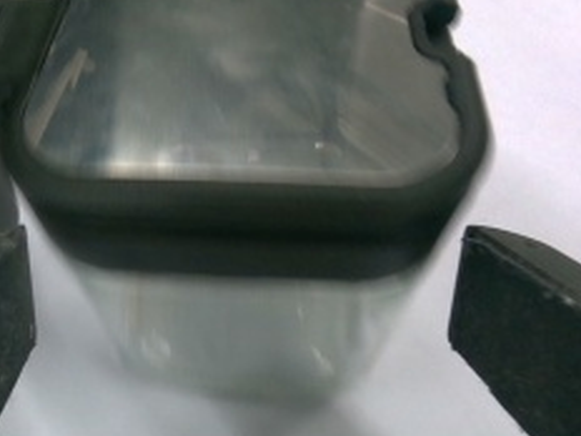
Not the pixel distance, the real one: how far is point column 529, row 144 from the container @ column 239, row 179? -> Straight line: 153 millimeters.
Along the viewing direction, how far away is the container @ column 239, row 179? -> Close to 77 millimeters.
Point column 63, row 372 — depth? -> About 144 millimeters from the camera.
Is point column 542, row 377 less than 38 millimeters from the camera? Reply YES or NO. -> NO
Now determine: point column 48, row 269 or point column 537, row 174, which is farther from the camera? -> It's point column 537, row 174.
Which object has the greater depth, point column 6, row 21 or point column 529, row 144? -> point column 529, row 144
